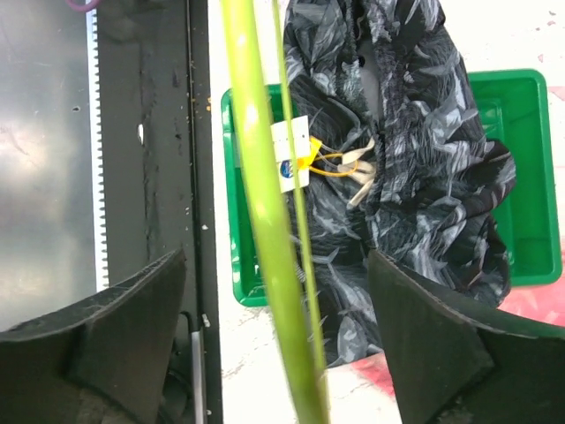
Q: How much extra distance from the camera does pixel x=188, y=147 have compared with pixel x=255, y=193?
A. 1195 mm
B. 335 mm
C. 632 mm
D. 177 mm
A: B
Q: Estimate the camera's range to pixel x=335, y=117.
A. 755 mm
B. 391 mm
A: B
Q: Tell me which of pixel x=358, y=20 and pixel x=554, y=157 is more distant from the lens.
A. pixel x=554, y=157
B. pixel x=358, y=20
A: A
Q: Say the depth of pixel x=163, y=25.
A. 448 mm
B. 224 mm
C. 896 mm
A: A
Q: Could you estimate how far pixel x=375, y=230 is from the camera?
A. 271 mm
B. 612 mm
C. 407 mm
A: C
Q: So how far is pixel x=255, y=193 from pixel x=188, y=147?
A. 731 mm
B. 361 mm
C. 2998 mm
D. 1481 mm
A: B
